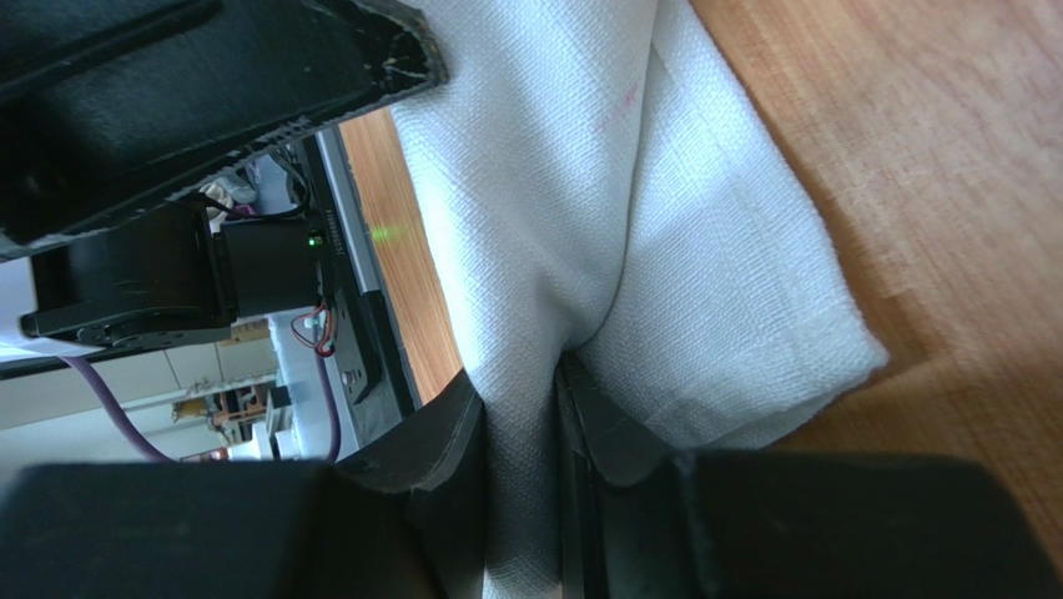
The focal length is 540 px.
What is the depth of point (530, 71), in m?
0.104
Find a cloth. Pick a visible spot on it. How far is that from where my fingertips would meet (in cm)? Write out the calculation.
Where the fingertips would meet: pixel (522, 359), depth ≈ 14.9 cm
Cloth: pixel (629, 242), depth ≈ 11.8 cm
Ahead = object depth − fingertip depth = 11.8 − 14.9 = -3.1 cm
Right of the fingertips ≈ 2.4 cm
Down from the fingertips ≈ -2.9 cm
Total distance = √(ahead² + right² + down²) = √((-3.1)² + 2.4² + (-2.9)²) = 4.9 cm
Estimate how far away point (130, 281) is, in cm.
27.6
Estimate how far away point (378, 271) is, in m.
0.328
